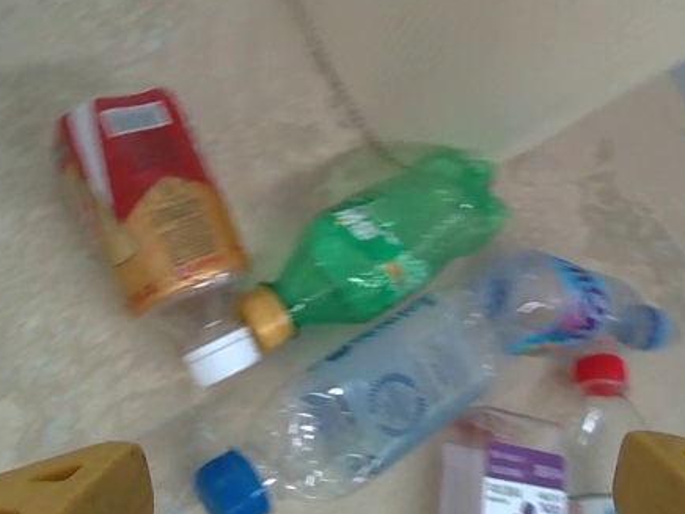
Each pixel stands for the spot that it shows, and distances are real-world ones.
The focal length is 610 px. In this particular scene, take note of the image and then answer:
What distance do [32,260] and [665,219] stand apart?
18.49 inches

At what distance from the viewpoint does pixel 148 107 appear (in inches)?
10.47

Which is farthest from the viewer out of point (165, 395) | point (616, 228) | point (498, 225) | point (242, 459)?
point (616, 228)

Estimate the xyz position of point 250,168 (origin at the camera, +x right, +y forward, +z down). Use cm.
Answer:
(-5.2, 34.8, -5.0)

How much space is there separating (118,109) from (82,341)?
0.106 meters

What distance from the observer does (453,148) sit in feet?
1.168

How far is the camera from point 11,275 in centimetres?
27.9

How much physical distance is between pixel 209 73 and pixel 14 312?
0.168m

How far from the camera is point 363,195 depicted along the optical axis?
0.319m

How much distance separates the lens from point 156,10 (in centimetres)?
35.5

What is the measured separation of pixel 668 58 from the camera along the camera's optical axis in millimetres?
284

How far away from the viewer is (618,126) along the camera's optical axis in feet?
1.692

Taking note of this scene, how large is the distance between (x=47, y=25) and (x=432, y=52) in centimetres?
20.3

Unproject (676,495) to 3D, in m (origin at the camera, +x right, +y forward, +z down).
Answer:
(0.042, 0.075, 0.030)

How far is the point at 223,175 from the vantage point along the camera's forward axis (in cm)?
34.0

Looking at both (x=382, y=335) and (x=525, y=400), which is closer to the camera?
(x=382, y=335)

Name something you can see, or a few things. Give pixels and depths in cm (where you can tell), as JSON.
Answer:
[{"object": "green bottle", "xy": [387, 244], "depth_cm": 30.3}, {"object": "bin wall", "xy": [505, 8], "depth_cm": 26.9}, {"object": "blue-capped clear bottle", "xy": [362, 407]}]

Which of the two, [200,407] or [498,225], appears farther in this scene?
[498,225]
